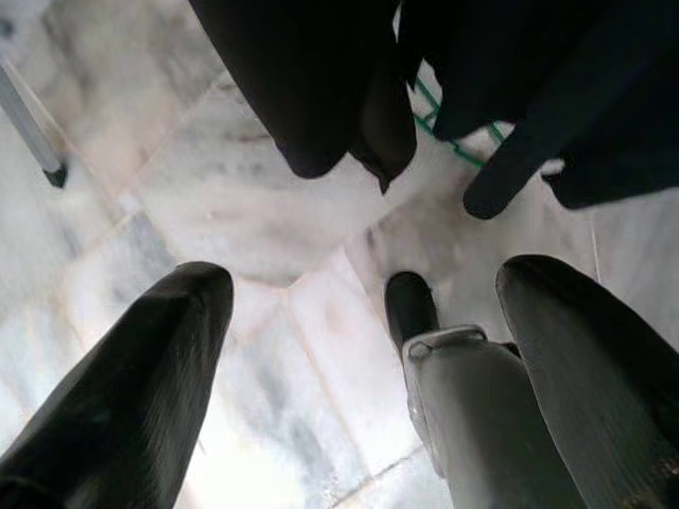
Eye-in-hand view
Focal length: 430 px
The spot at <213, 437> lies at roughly 66 centimetres from the camera.
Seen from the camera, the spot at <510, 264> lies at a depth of 9 centimetres.
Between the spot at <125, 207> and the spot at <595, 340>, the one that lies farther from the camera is the spot at <125, 207>.
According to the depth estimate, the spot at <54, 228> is 69 centimetres from the camera.
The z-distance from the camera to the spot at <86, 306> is 68 centimetres.
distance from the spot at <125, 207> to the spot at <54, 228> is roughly 13 centimetres
